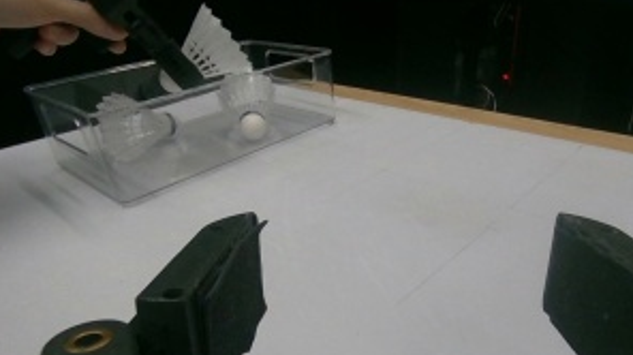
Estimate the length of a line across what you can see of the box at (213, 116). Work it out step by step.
Real size: about 27.3 cm
Opposite edges: (51, 149), (332, 93)
Size in pixels = sqrt((332 - 51)^2 + (149 - 93)^2) = 287 px
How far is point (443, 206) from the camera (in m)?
0.345
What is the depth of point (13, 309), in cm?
27.1
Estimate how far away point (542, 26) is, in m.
1.681
